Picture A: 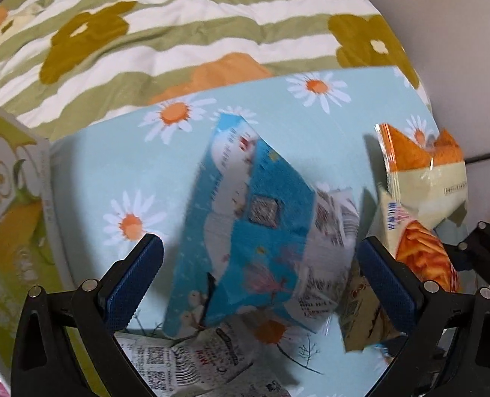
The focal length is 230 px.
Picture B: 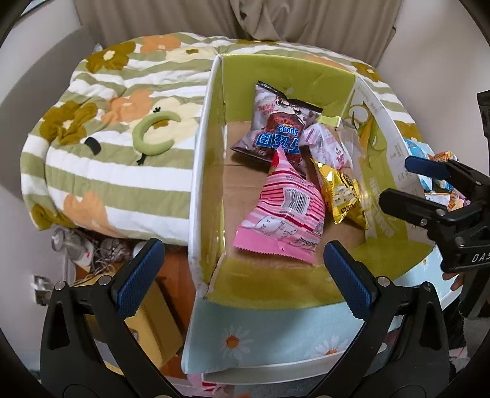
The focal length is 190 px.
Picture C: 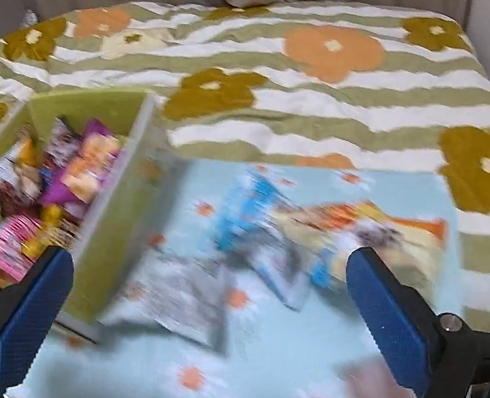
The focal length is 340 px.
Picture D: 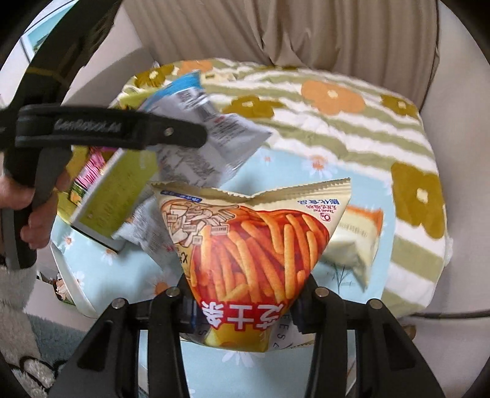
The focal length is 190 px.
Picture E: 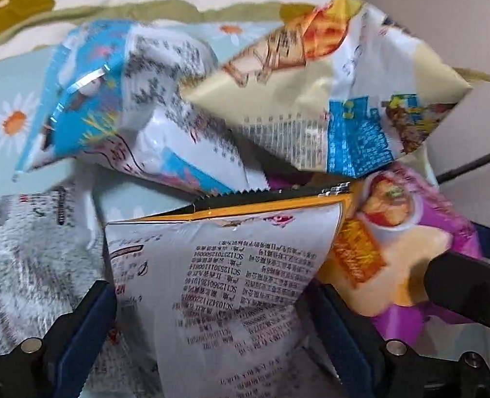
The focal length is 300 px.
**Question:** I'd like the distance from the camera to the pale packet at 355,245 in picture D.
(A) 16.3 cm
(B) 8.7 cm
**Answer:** (A) 16.3 cm

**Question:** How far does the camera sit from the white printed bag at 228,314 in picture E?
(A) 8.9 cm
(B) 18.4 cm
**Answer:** (A) 8.9 cm

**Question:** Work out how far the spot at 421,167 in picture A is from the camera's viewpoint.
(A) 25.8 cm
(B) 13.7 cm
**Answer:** (B) 13.7 cm

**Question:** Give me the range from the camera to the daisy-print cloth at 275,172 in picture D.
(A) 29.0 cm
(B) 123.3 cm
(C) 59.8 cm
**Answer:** (A) 29.0 cm

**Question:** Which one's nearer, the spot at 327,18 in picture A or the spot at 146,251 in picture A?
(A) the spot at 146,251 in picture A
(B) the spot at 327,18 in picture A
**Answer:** (A) the spot at 146,251 in picture A

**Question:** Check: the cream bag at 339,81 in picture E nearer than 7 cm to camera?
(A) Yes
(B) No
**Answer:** (B) No

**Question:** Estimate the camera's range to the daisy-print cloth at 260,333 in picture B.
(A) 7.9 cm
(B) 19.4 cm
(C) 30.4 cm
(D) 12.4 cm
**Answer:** (B) 19.4 cm

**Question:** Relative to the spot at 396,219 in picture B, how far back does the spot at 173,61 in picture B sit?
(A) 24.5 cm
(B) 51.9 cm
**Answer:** (B) 51.9 cm

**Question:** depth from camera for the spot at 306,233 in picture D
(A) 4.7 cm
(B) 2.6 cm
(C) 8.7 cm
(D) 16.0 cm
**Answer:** (C) 8.7 cm

